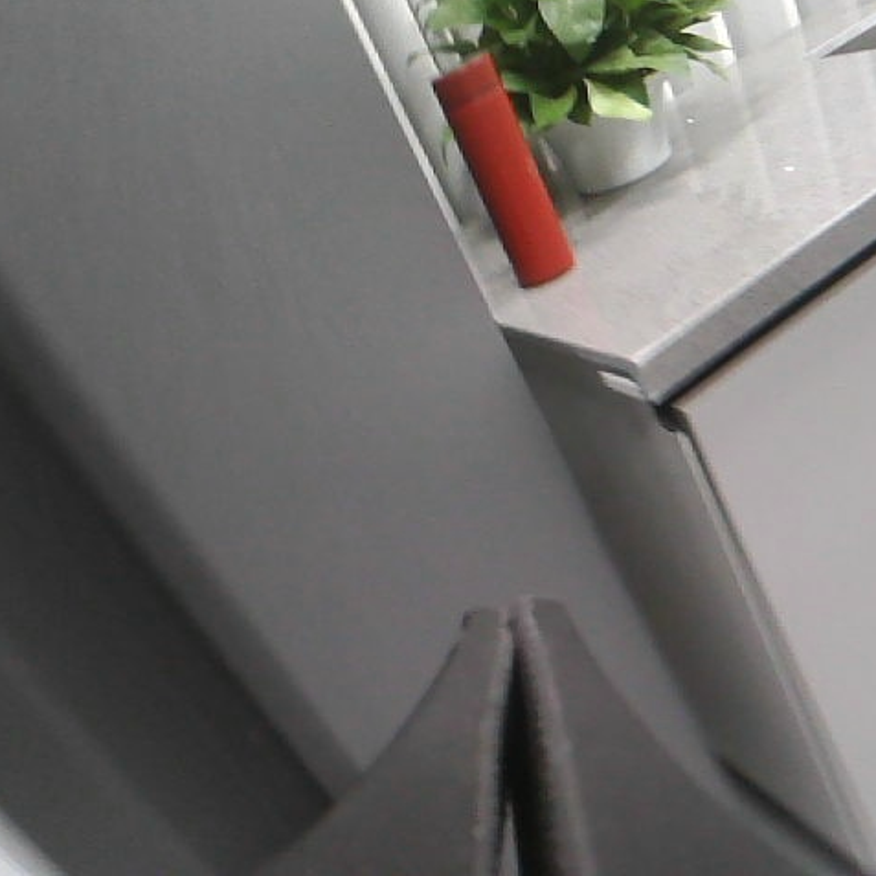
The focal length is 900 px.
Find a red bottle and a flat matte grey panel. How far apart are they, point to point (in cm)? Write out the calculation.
Red bottle: at (504, 169), depth ≈ 91.8 cm
Flat matte grey panel: at (252, 327), depth ≈ 54.0 cm
Gap in the image plane ≈ 24.6 cm
Depth gap = 91.8 - 54.0 = 37.8 cm
Straight-line distance = sqrt(gap in the image plane^2 + depth gap^2) = sqrt(24.6^2 + 37.8^2) = 45.1 cm
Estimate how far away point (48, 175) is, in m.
0.469
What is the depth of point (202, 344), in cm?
52.4
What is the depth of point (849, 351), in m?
0.843
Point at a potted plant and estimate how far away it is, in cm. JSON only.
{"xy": [575, 39], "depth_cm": 110.9}
